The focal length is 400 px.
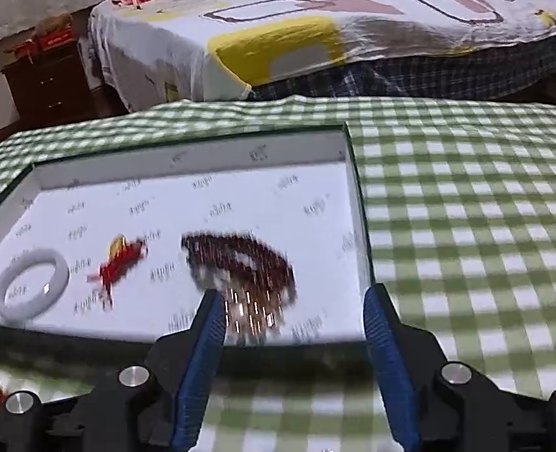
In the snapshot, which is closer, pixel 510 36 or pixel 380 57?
pixel 380 57

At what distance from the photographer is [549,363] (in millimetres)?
159

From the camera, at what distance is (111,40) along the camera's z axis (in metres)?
1.317

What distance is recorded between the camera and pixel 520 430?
61 millimetres

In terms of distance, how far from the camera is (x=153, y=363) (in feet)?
0.285

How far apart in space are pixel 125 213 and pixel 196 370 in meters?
0.255

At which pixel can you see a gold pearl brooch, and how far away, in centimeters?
(249, 311), 20.7 centimeters

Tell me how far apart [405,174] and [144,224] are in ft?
0.686

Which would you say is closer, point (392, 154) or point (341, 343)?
point (341, 343)

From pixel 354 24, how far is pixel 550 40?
72.8 centimetres

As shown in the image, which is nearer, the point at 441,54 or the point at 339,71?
the point at 339,71

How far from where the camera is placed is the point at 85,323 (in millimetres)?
226

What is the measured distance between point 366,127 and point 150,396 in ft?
1.080

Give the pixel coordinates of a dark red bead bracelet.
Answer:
[238,253]

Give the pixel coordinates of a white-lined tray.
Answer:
(353, 204)

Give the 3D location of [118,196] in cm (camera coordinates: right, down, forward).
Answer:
(-14.4, -2.5, 33.8)

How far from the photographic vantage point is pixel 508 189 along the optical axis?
0.889 ft

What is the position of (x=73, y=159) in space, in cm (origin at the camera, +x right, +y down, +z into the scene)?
(-20.2, -6.3, 35.2)

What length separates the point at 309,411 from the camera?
0.169m

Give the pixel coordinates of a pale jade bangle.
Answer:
(30, 284)

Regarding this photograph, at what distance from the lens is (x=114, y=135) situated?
1.477ft
